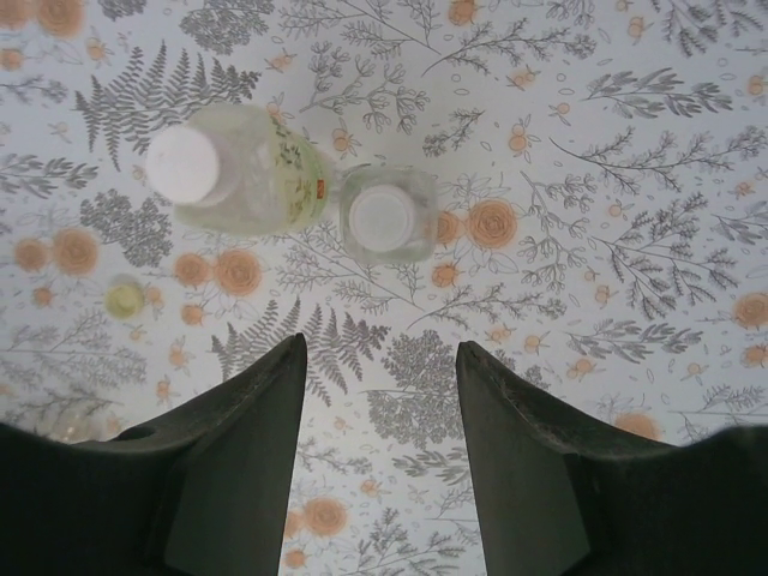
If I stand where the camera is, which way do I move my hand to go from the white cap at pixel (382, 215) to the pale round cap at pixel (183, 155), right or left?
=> left
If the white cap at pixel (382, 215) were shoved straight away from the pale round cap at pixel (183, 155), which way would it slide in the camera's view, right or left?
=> right
